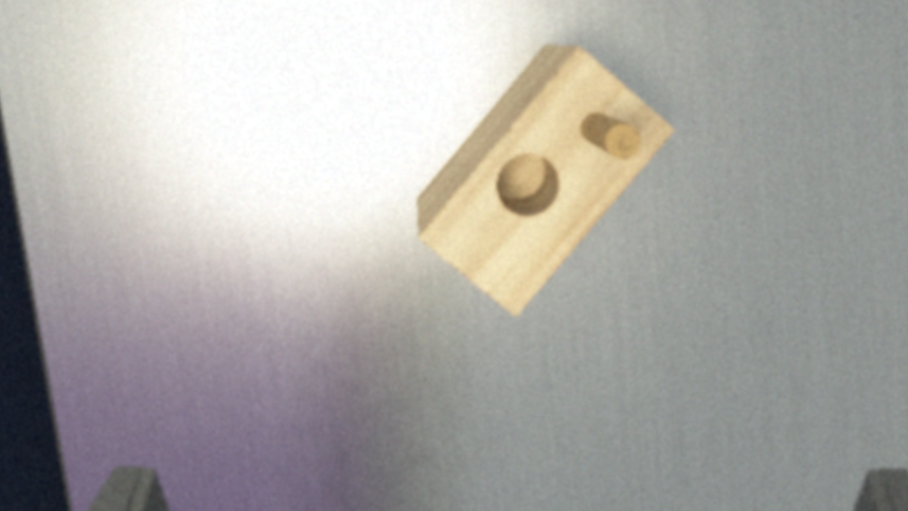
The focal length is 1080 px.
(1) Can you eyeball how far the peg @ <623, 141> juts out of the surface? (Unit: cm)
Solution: 4
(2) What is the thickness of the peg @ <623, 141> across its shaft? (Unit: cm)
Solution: 1
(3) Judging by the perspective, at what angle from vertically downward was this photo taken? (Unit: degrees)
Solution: 12
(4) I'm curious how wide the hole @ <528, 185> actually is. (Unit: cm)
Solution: 2
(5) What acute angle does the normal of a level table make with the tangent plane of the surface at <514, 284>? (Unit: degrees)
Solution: 90
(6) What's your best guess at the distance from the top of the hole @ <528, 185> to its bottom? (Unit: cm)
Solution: 4
